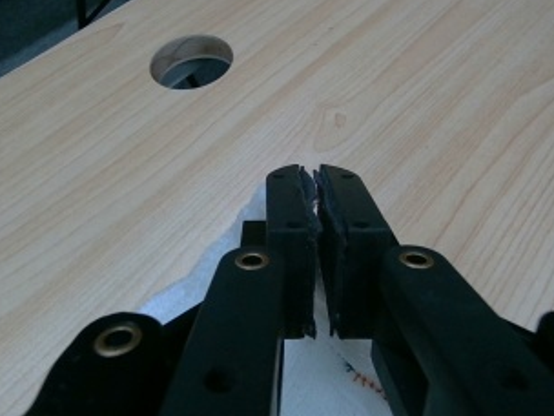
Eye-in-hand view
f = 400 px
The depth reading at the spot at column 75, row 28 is 137 centimeters.
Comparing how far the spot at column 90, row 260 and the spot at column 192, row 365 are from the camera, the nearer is the spot at column 192, row 365.
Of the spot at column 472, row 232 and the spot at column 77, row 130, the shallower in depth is the spot at column 472, row 232.
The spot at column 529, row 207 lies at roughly 17 centimeters from the camera.
